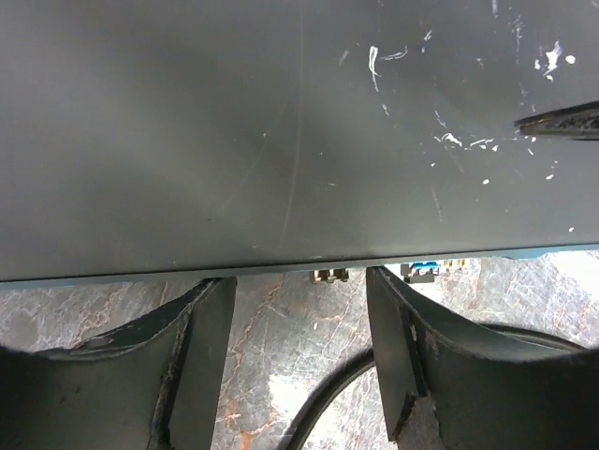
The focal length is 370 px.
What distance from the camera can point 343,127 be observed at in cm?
13.1

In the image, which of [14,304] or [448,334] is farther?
[14,304]

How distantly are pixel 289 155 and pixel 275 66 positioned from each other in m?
0.031

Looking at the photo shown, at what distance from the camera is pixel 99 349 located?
0.066 meters

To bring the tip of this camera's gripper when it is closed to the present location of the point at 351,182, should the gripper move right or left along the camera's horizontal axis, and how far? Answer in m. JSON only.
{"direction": "right", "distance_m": 0.018}

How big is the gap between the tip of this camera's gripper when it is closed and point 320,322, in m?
0.038

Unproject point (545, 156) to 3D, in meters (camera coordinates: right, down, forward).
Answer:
(0.101, -0.029, 0.152)

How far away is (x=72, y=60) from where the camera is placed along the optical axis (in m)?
0.112

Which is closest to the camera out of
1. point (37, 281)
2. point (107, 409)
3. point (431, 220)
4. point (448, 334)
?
point (107, 409)

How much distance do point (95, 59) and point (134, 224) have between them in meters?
0.053

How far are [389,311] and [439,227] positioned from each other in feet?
0.154

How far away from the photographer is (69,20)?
11.2 centimetres

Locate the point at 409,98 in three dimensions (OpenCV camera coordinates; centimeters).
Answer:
(3.9, -4.8, 13.7)

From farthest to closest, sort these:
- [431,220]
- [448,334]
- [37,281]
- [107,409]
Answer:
[431,220]
[37,281]
[448,334]
[107,409]

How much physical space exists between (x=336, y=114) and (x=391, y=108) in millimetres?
22

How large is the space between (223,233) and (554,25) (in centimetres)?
16.2

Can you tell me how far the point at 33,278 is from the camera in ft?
0.359

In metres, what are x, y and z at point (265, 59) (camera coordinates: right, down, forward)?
(-0.013, -0.057, 0.125)

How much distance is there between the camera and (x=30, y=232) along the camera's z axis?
10.9 centimetres

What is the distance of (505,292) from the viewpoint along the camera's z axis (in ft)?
0.652

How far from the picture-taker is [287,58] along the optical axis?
0.127 meters

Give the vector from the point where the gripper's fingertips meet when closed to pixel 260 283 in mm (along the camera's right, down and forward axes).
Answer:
(-18, 7, 19)

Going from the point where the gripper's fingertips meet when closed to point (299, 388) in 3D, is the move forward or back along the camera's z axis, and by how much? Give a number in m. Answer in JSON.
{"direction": "forward", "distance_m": 0.023}

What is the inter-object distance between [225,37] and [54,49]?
0.052 metres

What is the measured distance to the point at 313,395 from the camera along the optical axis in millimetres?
173

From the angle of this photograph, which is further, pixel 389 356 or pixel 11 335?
pixel 11 335

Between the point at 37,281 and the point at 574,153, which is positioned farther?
the point at 574,153
